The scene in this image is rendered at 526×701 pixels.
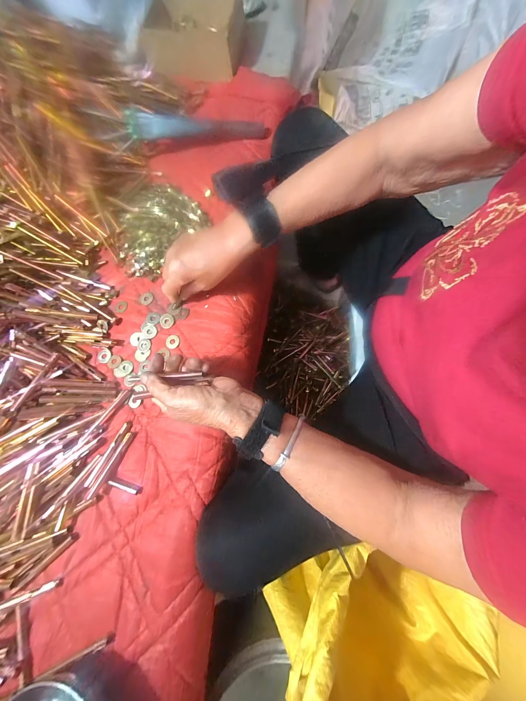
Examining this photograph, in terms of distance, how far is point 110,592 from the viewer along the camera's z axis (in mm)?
310

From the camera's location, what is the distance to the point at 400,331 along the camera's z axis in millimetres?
324

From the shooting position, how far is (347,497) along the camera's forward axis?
0.829 feet

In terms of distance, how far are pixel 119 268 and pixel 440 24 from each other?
1.55 meters

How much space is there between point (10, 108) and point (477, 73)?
678 mm

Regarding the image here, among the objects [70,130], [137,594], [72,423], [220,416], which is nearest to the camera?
[220,416]

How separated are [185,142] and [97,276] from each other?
11.68 inches

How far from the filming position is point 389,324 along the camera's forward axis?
351 millimetres

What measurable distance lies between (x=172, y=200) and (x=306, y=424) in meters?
0.43

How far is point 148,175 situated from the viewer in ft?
1.59

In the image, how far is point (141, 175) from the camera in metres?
0.49

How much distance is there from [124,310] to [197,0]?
668 mm

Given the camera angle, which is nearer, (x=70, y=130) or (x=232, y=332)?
(x=232, y=332)

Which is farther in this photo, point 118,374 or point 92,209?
point 92,209

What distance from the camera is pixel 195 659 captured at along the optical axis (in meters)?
0.30

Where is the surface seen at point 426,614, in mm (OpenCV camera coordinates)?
(274, 442, 427)

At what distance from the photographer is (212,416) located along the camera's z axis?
0.27 metres

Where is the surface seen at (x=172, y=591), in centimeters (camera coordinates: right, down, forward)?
(-10.5, 28.0, 29.6)

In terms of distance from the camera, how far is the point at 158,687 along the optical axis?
0.28 meters

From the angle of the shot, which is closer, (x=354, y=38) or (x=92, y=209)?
(x=92, y=209)

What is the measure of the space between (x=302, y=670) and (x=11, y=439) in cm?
47.2

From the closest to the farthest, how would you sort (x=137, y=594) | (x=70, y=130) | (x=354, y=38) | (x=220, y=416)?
(x=220, y=416) < (x=137, y=594) < (x=70, y=130) < (x=354, y=38)

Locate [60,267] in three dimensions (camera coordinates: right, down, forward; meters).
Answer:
(-0.339, -0.139, 0.427)
